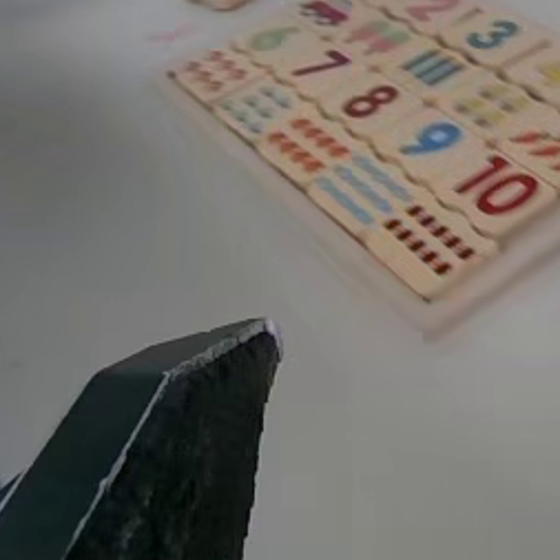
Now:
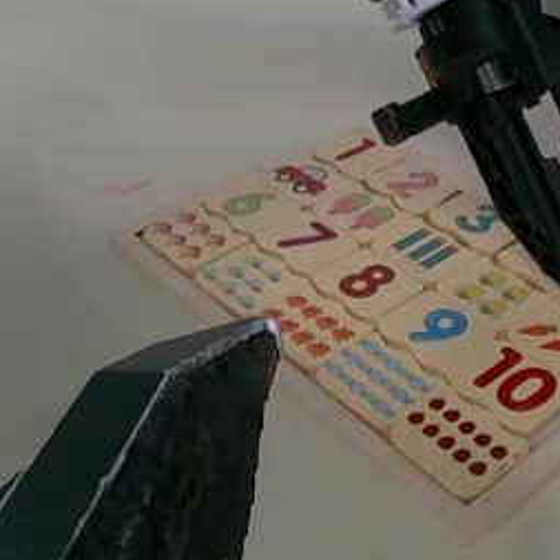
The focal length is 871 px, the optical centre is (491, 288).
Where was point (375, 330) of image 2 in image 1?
[369, 146]
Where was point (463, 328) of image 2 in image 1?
[455, 140]
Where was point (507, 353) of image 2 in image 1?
[495, 161]
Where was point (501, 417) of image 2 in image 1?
[475, 221]
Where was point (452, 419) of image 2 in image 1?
[427, 224]
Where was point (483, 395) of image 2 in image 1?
[462, 201]
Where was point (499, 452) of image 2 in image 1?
[467, 253]
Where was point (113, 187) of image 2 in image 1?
[156, 34]
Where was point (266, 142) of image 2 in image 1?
out of view
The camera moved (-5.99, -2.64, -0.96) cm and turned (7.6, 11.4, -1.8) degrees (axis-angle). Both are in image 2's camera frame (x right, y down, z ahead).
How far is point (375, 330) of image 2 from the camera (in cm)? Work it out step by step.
In image 1: (369, 146)
Lens distortion: small
With the camera's turn undone = (369, 146) rotated by (-7.6, -11.4, 1.8) degrees = (190, 252)
Shift in x = 190 - 375 = -185 px
Pixels from centre = 190 - 491 = -301 px
Depth = (focal length * move right - pixels from centre * move ahead) / shift = (871 * (-5.99) - (-301) * (-0.96)) / (-185) = (-5217.29 - 288.96) / (-185) = -5506.25 / (-185) = 29.8 cm
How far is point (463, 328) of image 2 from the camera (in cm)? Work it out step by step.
In image 1: (455, 140)
Lens distortion: small
With the camera's turn undone = (455, 140) rotated by (-7.6, -11.4, 1.8) degrees = (282, 251)
Shift in x = 282 - 463 = -181 px
Pixels from centre = 282 - 491 = -209 px
Depth = (focal length * move right - pixels from centre * move ahead) / shift = (871 * (-5.99) - (-209) * (-0.96)) / (-181) = (-5217.29 - 200.64) / (-181) = -5417.93 / (-181) = 29.9 cm
